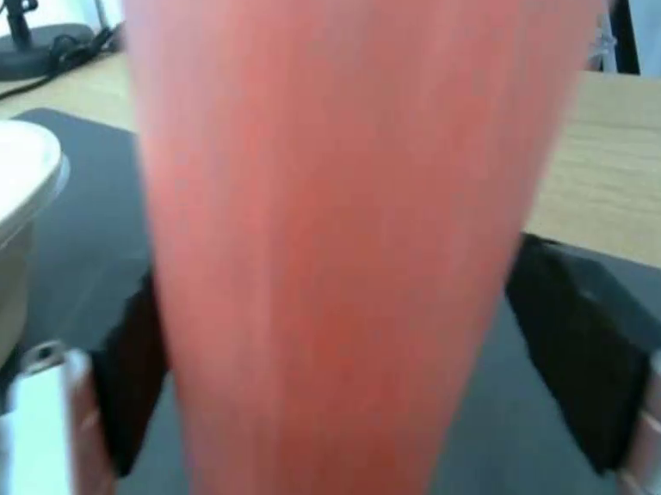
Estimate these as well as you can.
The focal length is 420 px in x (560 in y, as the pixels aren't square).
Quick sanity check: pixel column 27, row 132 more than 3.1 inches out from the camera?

yes

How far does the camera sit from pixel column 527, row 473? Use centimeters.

14.5 centimeters

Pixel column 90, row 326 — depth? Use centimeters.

8.5 centimeters

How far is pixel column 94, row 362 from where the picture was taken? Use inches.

3.1 inches

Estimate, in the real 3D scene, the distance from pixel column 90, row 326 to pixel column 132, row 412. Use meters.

0.016 meters

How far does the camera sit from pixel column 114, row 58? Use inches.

21.9 inches

